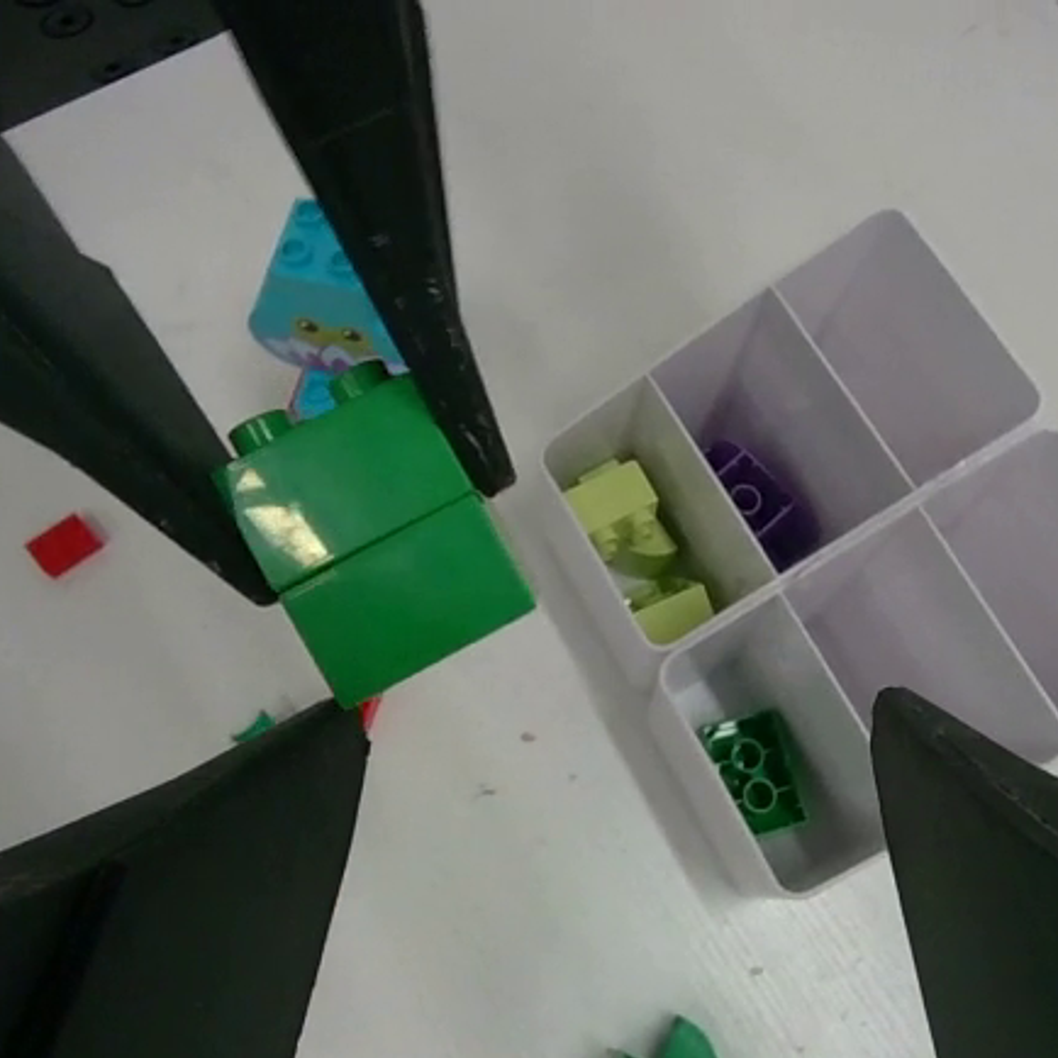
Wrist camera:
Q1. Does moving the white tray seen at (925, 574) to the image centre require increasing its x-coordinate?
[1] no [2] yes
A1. 1

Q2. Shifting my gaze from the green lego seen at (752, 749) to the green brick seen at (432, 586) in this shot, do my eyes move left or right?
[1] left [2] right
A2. 1

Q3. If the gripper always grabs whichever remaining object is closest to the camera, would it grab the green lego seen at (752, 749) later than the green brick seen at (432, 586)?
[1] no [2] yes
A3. 2

